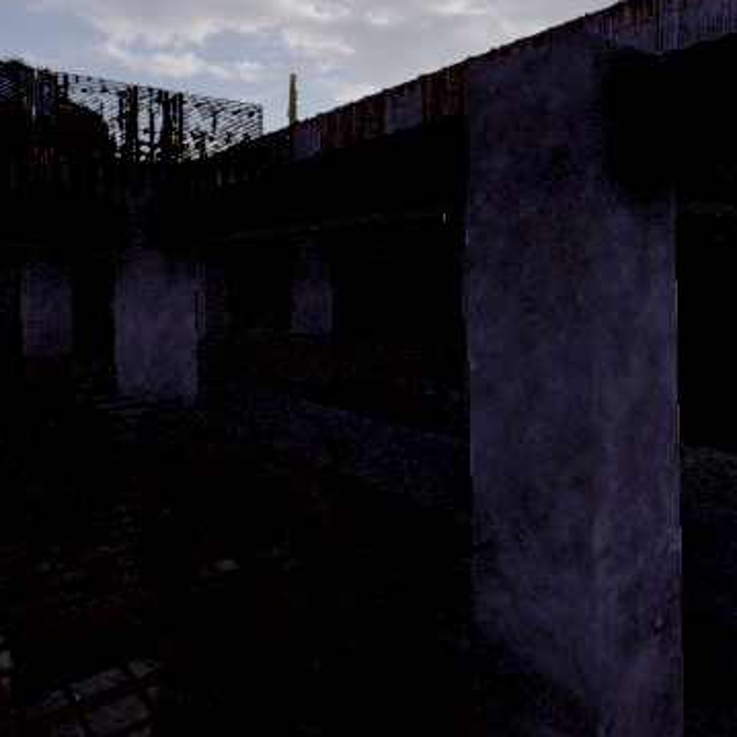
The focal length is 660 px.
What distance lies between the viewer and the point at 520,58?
240 cm

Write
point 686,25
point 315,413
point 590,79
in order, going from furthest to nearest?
point 686,25
point 315,413
point 590,79

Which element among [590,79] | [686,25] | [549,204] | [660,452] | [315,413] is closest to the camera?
[590,79]

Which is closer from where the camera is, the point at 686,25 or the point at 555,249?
the point at 555,249

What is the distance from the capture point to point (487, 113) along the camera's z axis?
8.42 feet

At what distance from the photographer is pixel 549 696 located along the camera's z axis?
2686 millimetres

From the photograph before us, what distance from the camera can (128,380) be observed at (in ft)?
21.5

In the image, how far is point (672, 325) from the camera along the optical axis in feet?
8.70

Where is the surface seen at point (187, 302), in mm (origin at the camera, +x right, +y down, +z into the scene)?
(-1796, -690, 6589)

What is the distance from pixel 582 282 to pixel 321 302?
11.3m

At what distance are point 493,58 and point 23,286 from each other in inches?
537

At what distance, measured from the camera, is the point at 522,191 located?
8.12ft

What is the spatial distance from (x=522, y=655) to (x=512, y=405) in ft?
3.25

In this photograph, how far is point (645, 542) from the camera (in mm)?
2637

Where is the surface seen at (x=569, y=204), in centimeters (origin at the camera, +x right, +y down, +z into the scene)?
(74, -61, 231)

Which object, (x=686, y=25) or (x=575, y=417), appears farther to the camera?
(x=686, y=25)

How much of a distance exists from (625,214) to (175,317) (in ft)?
16.5

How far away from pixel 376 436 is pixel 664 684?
4345mm

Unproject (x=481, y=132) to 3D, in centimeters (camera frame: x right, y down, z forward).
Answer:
(47, -99, 260)

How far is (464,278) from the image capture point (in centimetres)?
965

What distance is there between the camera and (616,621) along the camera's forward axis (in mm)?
2547

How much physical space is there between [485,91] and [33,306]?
9589 mm

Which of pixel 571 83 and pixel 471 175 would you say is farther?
pixel 471 175
